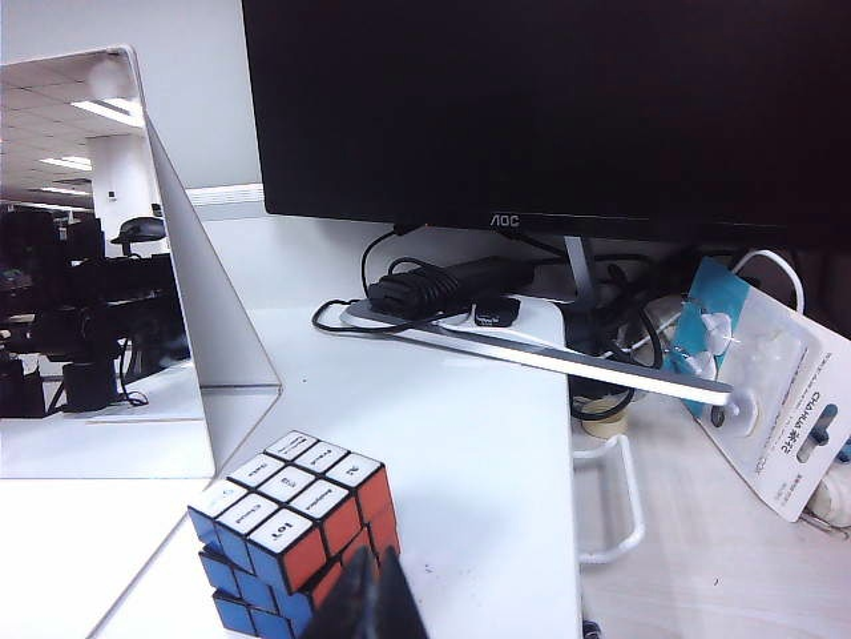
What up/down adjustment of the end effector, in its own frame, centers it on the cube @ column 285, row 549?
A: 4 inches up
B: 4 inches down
B: 4 inches down
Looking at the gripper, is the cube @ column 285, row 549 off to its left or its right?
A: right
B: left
B: left
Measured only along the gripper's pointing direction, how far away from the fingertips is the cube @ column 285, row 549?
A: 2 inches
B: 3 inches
B: 3 inches
